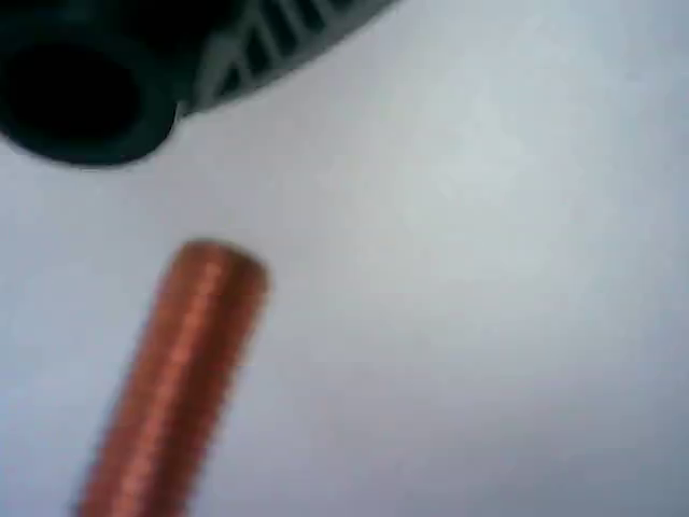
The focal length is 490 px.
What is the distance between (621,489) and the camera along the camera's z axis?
0.634ft

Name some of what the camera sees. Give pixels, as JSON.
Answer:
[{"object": "black sleeve", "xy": [75, 97]}]

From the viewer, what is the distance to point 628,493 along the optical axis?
0.632 ft
